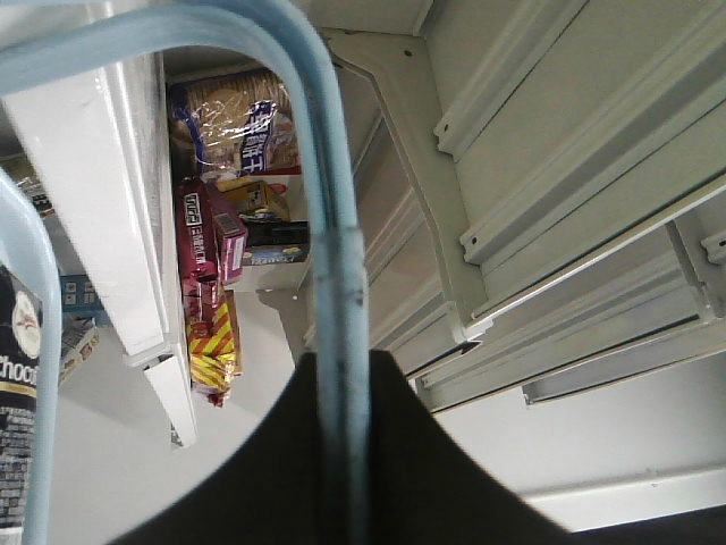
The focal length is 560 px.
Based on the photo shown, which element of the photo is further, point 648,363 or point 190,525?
point 648,363

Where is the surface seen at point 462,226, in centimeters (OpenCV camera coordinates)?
(10.7, -2.3, 53.0)

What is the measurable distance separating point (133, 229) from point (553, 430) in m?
1.575

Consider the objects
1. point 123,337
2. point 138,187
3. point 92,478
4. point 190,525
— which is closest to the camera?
point 190,525

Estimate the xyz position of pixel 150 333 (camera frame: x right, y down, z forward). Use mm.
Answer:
(-128, 53, 363)

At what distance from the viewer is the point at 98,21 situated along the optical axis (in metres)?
0.125

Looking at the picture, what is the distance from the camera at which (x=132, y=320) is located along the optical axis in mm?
331

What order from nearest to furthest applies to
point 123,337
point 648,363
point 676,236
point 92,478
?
point 123,337
point 676,236
point 648,363
point 92,478

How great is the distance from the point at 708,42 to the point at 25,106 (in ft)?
0.956

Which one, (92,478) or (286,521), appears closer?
(286,521)

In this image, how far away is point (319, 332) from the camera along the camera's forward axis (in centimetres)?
9.8

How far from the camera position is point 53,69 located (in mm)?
133

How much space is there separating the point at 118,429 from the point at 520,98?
118.7 centimetres

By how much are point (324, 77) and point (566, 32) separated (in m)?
0.344

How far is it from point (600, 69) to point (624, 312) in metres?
0.460

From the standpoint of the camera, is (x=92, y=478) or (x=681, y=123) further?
(x=92, y=478)

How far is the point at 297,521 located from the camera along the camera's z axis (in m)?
0.063

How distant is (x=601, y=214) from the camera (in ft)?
1.186

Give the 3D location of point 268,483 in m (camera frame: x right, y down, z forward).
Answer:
(-0.010, 0.029, 0.071)

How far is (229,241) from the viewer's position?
705 mm

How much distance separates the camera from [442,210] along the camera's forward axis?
1.748 ft

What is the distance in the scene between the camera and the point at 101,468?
1.228 m

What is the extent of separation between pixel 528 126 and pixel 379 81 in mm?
203
